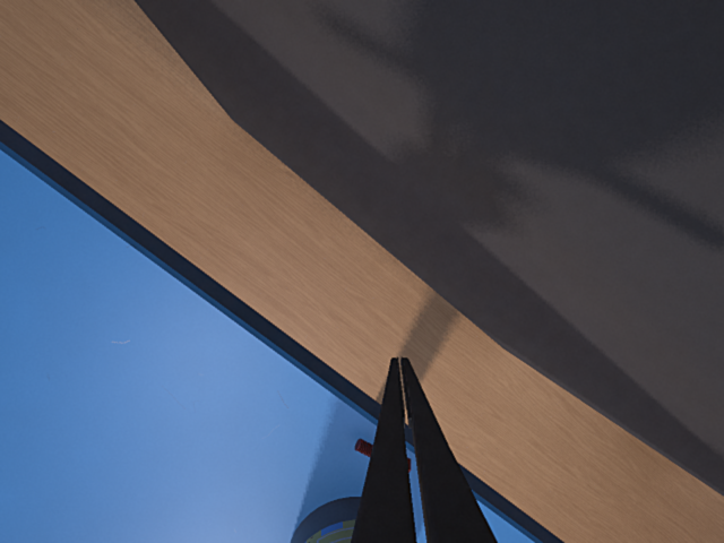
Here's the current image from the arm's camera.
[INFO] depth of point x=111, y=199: 91.9 cm
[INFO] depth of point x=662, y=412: 32.3 cm
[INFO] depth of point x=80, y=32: 86.8 cm
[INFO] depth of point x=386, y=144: 22.8 cm
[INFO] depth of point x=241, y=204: 95.5 cm
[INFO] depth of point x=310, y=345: 102.1 cm
